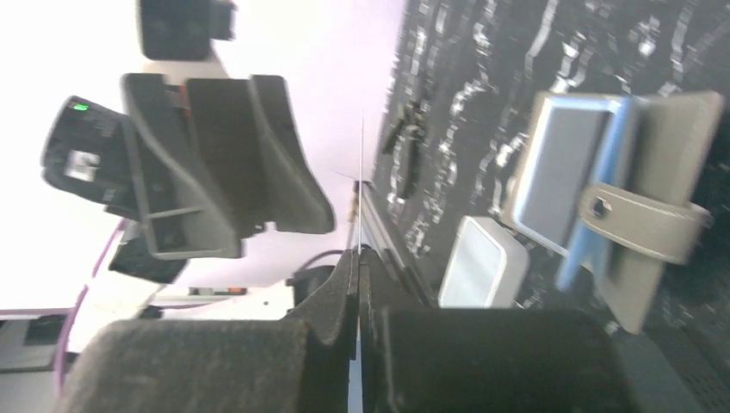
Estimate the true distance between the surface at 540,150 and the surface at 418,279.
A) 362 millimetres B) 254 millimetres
B
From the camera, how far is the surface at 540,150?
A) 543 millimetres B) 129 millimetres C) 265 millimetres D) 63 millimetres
C
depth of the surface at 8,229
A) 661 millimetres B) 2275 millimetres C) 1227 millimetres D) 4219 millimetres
A
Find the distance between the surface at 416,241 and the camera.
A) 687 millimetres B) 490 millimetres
B
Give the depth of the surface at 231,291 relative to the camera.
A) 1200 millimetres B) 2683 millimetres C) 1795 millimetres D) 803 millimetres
D
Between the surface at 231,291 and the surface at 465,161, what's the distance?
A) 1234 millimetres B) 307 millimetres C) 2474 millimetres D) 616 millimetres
D
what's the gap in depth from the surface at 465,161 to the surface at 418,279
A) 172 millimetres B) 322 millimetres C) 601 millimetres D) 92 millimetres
D
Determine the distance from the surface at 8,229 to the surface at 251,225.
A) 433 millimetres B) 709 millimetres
B
